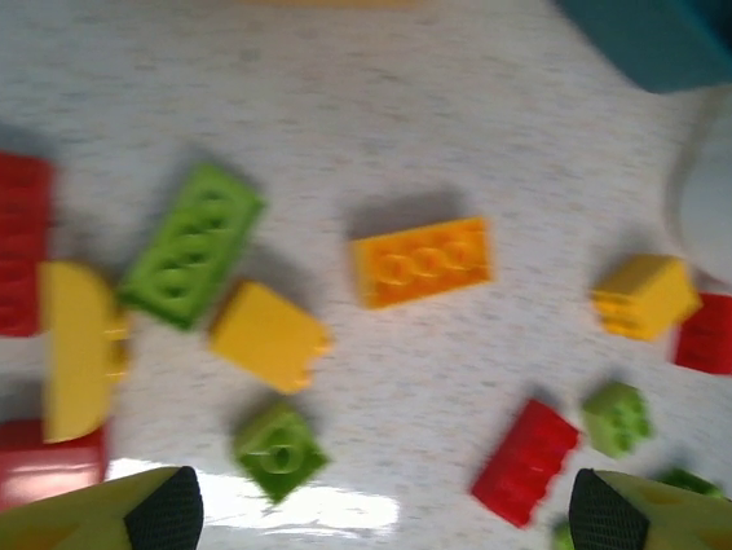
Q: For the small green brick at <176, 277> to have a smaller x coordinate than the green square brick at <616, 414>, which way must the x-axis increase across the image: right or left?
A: Right
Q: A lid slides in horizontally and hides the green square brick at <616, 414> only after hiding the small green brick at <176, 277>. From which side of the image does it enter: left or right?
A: Left
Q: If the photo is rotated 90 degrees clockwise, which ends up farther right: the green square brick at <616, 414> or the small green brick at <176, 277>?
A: The small green brick
